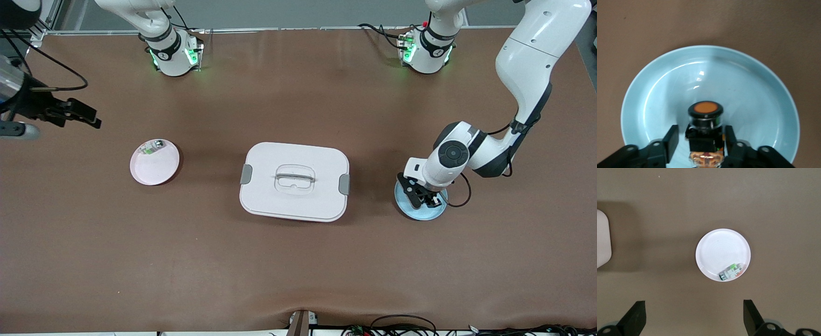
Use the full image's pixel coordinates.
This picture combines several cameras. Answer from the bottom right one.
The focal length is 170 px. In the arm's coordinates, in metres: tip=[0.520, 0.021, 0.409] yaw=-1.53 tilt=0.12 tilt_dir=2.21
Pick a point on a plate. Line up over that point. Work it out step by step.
Plate: pixel (717, 246)
Where the gripper would land: (713, 237)
Gap right in the picture ~ 0.014 m
Gap up in the picture ~ -0.033 m
Picture right, in the arm's axes = (cos(yaw), sin(yaw)) = (cos(-1.53), sin(-1.53)) = (0.041, -0.999)
Picture up, in the arm's axes = (-sin(yaw), cos(yaw)) = (0.999, 0.041)
Move = gap right * picture right + gap up * picture up = 0.014 * (0.041, -0.999) + (-0.033) * (0.999, 0.041) = (-0.032, -0.015) m
New position = tip + move = (0.520, 0.021) + (-0.032, -0.015) = (0.488, 0.006) m
Length of the move = sqrt((-0.032)**2 + (-0.015)**2) = 0.035 m
Lined up before moving (within 0.02 m)? 0.035 >= 0.02, so no
